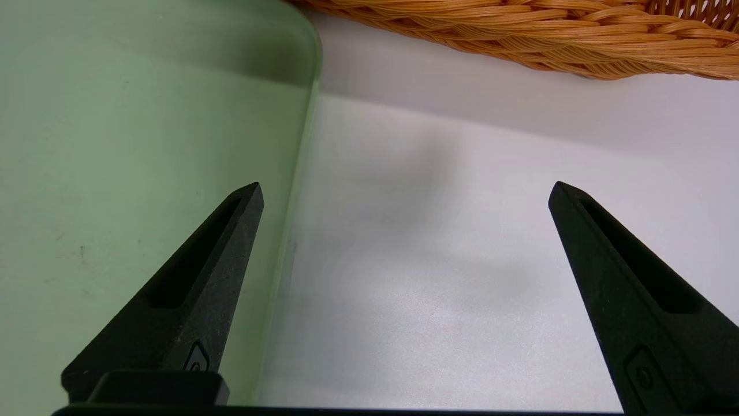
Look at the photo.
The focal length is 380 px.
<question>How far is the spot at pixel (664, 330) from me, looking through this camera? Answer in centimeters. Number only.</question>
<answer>6.7</answer>
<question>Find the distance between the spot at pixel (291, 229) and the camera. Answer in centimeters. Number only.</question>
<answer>21.0</answer>
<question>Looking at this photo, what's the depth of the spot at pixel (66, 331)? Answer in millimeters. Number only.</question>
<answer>199</answer>
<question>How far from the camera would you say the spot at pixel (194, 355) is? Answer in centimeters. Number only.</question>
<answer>7.2</answer>
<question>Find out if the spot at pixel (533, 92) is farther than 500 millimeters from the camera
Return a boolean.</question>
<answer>False</answer>
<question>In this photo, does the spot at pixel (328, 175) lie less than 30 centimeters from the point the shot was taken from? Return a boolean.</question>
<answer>True</answer>
